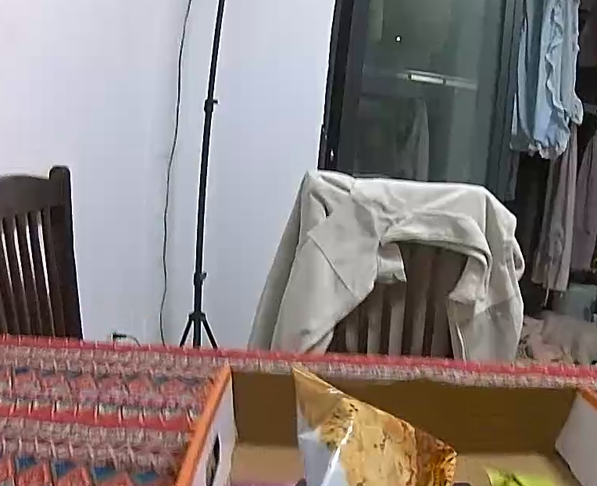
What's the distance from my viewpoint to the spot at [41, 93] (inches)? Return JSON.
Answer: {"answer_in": 43.0}
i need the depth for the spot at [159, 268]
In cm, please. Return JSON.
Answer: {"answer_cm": 190.9}
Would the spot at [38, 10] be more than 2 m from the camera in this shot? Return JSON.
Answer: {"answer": false}
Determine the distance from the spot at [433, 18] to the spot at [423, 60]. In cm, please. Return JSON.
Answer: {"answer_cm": 17.7}
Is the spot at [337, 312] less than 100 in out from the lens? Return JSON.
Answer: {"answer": true}
